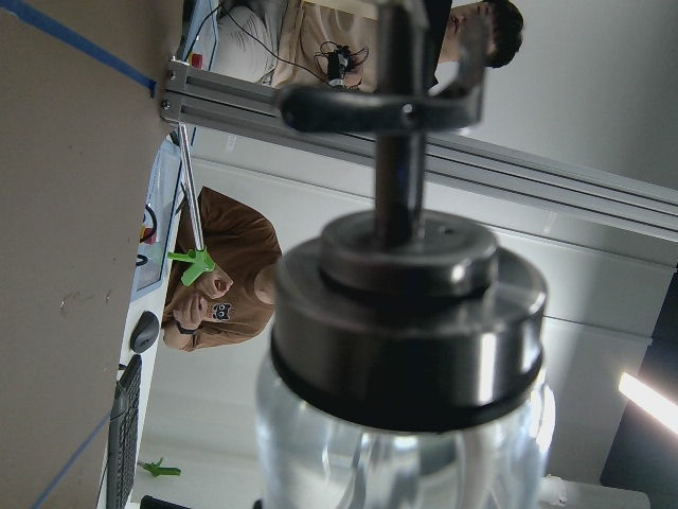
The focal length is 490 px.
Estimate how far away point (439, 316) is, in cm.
19.5
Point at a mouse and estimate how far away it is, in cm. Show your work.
Position in the image: (144, 334)
Opposite edges: (135, 352), (154, 315)
Apparent span = sqrt((154 - 135)**2 + (352 - 315)**2) = 42 px
True span ~ 8.8 cm
Depth = focal length * true span / apparent span = 490 * 8.8 / 42 = 102.7 cm
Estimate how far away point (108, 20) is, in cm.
38.3
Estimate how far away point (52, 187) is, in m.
0.352
